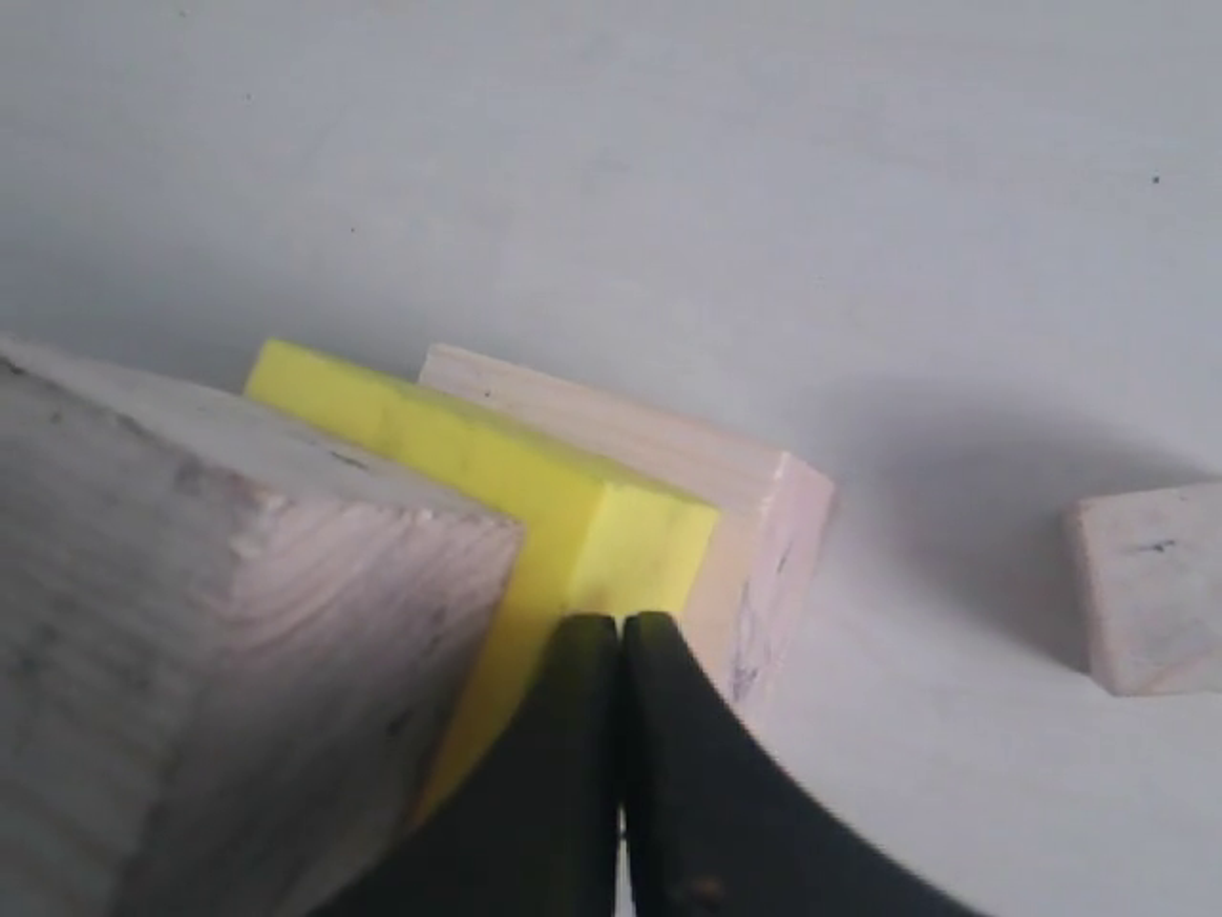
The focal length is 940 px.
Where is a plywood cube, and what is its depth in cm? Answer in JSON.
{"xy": [1148, 549], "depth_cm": 18.4}
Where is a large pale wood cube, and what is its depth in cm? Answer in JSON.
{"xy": [249, 606], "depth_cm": 7.5}
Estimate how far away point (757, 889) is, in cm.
6.2
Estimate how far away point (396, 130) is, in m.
0.315
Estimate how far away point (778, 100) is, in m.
0.267
